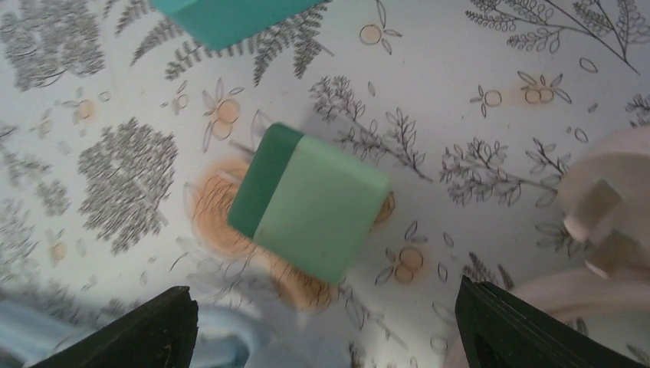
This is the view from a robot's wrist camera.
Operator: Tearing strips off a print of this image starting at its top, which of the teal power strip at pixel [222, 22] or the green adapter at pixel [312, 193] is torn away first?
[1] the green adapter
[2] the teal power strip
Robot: [2] the teal power strip
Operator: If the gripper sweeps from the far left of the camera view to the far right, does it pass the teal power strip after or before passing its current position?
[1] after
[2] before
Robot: [2] before
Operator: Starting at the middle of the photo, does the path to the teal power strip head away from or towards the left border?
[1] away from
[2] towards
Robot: [2] towards
